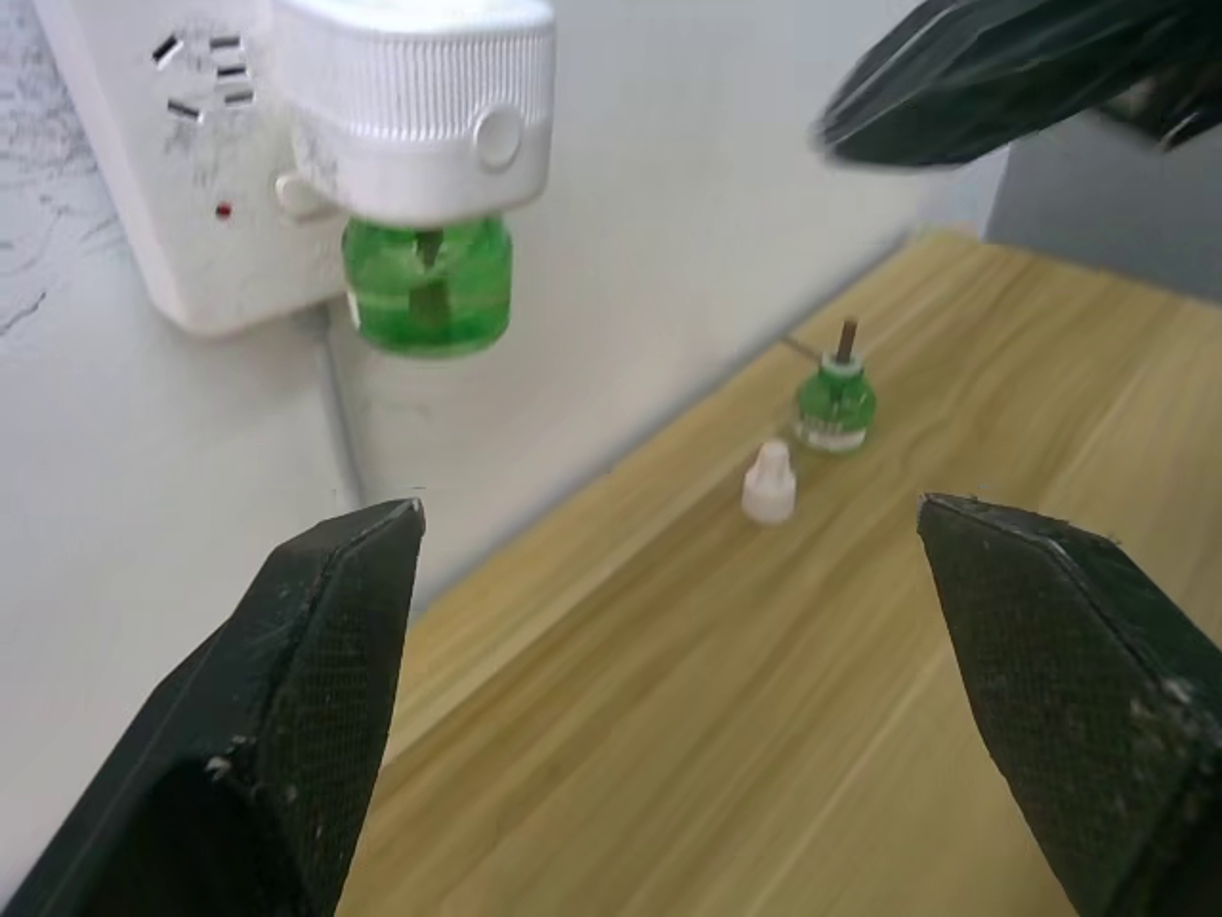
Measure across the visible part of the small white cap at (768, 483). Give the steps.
Physical span ≈ 2.5 cm
Edge pixels: (745, 483), (795, 483)
Span in pixels = 795 − 745 = 50 px
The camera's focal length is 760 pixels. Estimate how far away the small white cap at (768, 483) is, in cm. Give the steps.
Distance from the camera = focal length × physical span / span in pixels = 760 × 2.5 / 50 = 38.0 cm
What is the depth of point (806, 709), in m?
0.320
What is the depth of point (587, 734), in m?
0.323
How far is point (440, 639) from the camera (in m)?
0.353
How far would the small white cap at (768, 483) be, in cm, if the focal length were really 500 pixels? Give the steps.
Distance from the camera = focal length × physical span / span in pixels = 500 × 2.5 / 50 = 25.0 cm
